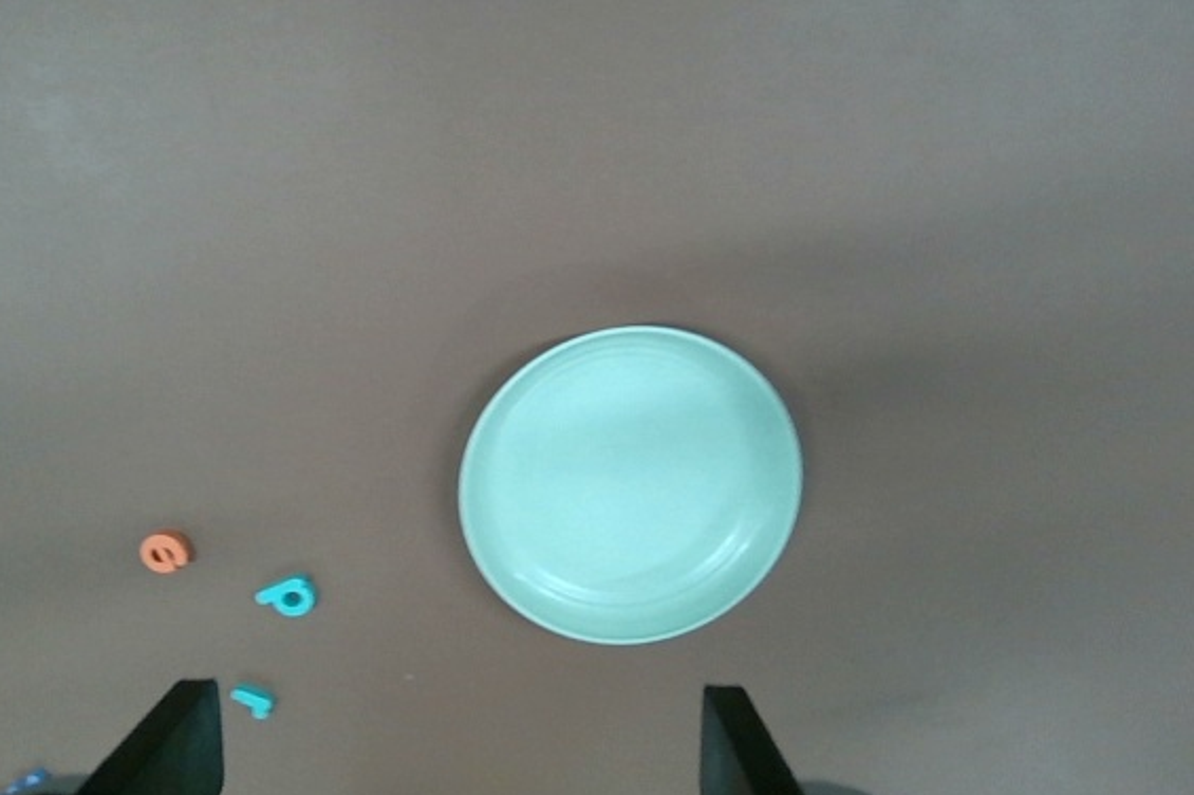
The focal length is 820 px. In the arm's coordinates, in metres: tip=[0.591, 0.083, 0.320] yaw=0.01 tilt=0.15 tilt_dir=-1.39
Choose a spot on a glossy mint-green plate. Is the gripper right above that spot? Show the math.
Glossy mint-green plate: at (632, 474)
Going straight down, the gripper lands at: (483, 365)
Error right in the image ≈ 0.088 m
Error up in the image ≈ -0.069 m
Image right, in the arm's axes = (cos(yaw), sin(yaw)) = (cos(0.01), sin(0.01)) = (1.000, 0.010)
Image up, in the arm's axes = (-sin(yaw), cos(yaw)) = (-0.010, 1.000)
Move = error right · image right + error up · image up = 0.088 · (1.000, 0.010) + (-0.069) · (-0.010, 1.000) = (0.089, -0.068) m
Goal = tip + move = (0.591, 0.083) + (0.089, -0.068) = (0.680, 0.015) m
Length of the move = √(0.089² + (-0.068)²) = 0.112 m
Lined up (within 0.02 m)? 0.112 ≥ 0.02, so no
